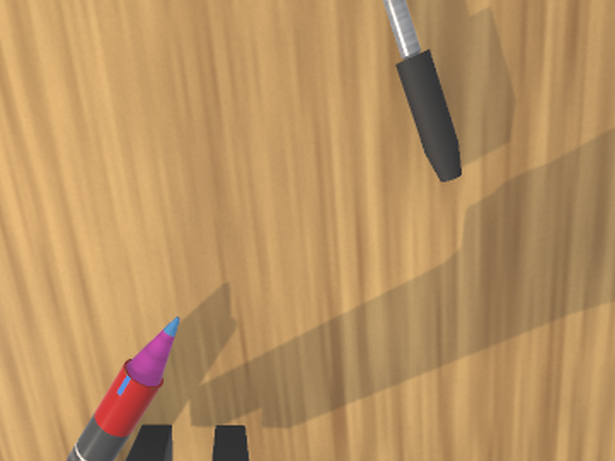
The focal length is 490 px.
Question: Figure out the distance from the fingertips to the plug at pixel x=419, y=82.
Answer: Approximately 0.099m

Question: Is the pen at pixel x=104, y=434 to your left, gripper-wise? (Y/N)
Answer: Y

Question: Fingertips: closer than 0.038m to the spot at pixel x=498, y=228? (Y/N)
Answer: N

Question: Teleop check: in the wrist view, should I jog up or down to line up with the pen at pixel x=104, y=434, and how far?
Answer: Up 0.006m

